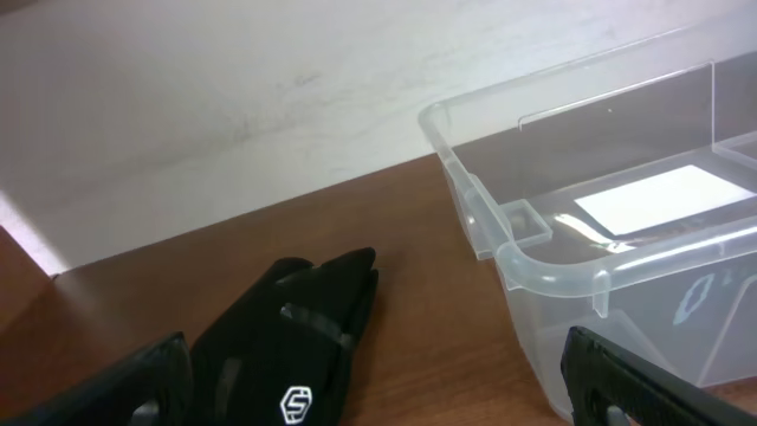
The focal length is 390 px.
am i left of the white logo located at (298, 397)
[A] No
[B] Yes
A
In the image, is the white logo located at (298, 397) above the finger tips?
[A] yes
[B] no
B
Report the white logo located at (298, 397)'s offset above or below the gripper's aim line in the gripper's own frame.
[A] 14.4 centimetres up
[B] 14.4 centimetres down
B
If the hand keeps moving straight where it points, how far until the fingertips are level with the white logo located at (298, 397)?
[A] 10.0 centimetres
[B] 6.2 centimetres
A
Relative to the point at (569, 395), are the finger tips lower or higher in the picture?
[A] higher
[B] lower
A
